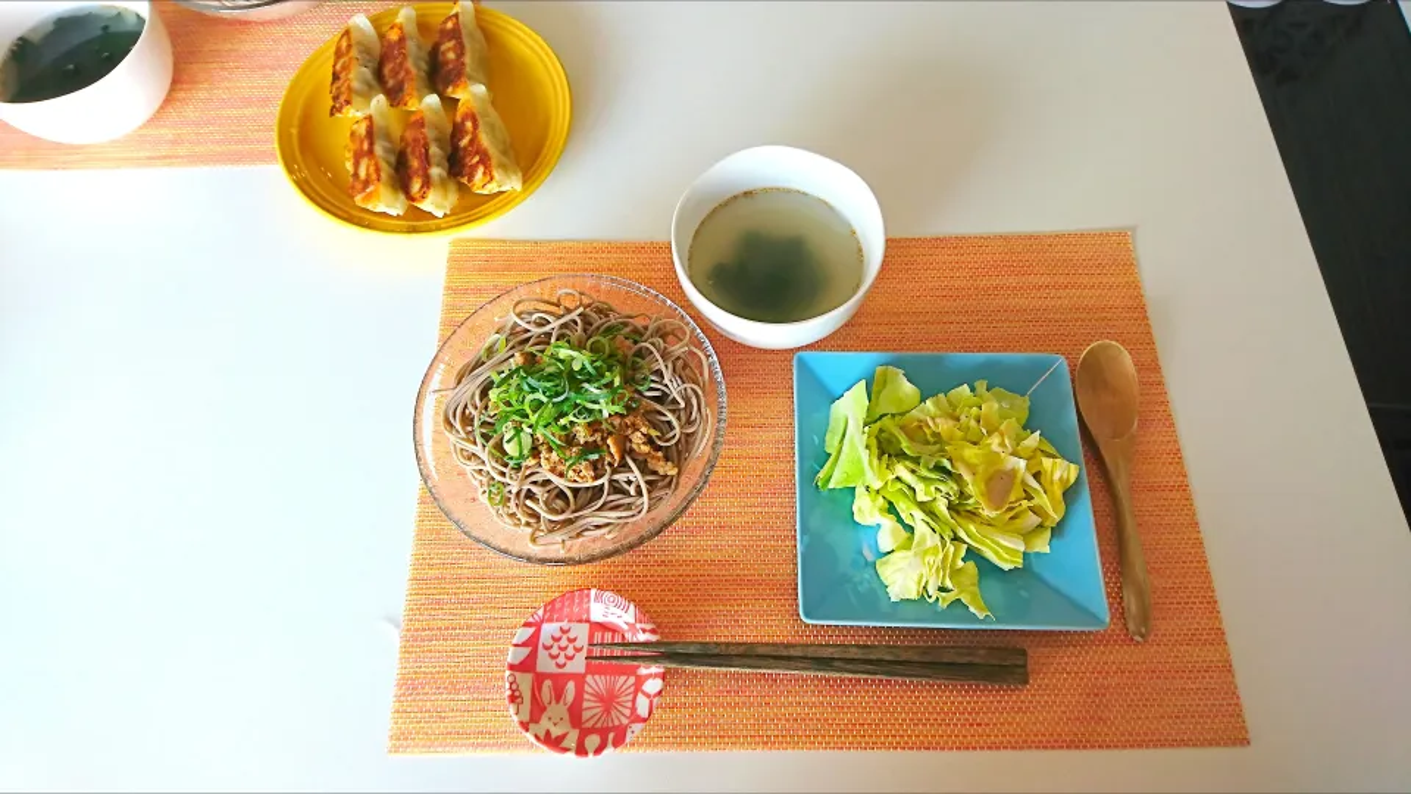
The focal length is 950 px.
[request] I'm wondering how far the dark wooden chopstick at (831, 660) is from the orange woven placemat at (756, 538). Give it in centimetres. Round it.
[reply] 8 cm
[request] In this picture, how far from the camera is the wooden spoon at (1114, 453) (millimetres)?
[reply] 555 mm
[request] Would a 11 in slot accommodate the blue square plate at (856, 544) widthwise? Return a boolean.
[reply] True
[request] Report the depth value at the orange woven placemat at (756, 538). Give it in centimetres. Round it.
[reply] 56 cm
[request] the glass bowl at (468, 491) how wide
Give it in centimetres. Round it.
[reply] 18 cm
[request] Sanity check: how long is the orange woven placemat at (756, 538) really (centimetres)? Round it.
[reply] 45 cm
